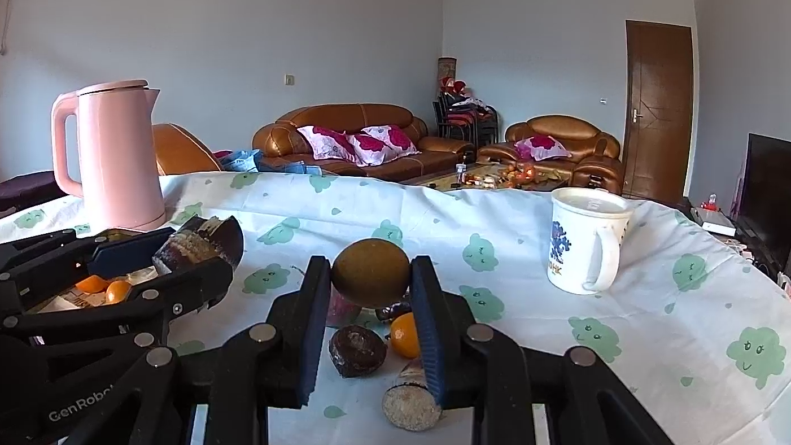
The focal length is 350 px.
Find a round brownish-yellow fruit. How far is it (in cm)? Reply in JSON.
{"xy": [370, 273], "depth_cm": 11.3}
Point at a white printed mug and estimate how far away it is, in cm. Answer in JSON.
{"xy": [590, 219], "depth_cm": 28.1}
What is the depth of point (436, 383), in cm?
6.8
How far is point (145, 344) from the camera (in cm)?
8.1
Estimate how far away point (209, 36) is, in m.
2.415
